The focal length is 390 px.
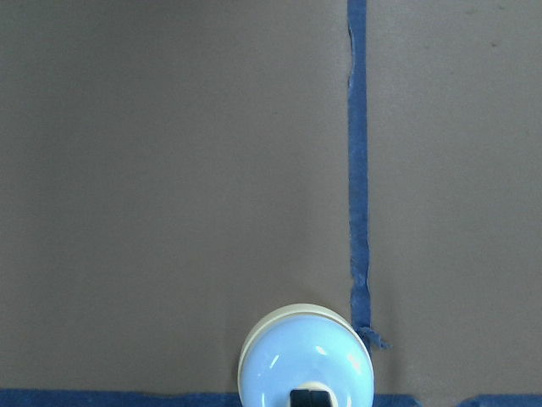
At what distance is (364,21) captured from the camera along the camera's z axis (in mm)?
211

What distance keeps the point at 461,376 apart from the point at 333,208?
108 mm

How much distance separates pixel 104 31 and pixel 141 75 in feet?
0.102

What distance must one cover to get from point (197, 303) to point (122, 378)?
2.08 inches

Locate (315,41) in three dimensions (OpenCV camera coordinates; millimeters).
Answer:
(23, -86, 210)

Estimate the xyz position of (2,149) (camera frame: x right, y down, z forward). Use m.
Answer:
(-0.141, -0.027, 0.204)

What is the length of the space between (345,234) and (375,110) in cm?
6.8

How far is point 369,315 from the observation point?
0.201 metres

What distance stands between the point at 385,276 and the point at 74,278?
0.160 metres

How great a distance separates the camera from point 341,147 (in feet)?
0.679

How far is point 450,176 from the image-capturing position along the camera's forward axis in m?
0.207

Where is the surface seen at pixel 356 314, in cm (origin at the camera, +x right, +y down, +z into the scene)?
(4.4, 5.7, 20.1)

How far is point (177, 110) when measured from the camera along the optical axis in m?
0.207

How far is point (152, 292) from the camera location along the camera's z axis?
0.201m

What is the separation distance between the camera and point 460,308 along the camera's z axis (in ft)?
0.664

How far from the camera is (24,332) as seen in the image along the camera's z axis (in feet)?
0.650

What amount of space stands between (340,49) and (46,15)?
15.8 cm

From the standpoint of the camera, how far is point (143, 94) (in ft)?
0.679
